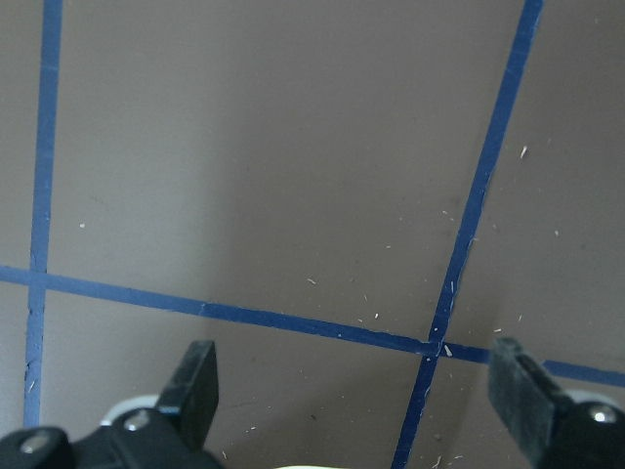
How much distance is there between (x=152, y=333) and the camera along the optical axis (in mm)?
276

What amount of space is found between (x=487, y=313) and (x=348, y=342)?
0.085 m

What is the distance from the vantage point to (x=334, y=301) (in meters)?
0.271

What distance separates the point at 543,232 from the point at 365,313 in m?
0.112

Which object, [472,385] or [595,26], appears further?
[472,385]

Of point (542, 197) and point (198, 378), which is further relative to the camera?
point (542, 197)

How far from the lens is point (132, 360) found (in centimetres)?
28.0

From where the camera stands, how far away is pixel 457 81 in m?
0.240

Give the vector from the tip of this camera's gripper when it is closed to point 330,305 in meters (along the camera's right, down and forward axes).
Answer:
(-0.005, 0.004, 0.112)

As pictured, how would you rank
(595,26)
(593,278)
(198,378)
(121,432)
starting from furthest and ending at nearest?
(593,278) → (595,26) → (198,378) → (121,432)

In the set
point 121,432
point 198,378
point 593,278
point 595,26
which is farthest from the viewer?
point 593,278

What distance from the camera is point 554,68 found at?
0.783 ft

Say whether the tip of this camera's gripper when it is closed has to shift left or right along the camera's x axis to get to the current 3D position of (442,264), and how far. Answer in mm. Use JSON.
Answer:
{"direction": "right", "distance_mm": 60}

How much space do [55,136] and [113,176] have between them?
0.121ft

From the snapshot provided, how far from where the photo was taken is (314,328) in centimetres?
27.5

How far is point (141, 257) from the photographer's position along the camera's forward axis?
26.4cm

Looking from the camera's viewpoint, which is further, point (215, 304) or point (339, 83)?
point (215, 304)

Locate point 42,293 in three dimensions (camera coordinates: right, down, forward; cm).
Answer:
(-16.5, 3.6, 27.0)

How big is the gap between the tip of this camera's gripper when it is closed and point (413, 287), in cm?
11.8

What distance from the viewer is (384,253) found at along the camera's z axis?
10.37 inches

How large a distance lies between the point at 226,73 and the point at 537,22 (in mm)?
163

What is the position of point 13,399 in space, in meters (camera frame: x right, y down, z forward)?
(-0.194, 0.105, 0.287)

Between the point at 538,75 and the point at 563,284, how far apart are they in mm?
120

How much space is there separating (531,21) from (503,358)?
186mm

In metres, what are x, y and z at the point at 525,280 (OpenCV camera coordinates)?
(0.120, 0.028, 0.267)

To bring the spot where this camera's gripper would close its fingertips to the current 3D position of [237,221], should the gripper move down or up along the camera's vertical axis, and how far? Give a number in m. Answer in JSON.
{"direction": "up", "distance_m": 0.045}

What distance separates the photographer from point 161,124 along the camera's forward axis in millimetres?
246
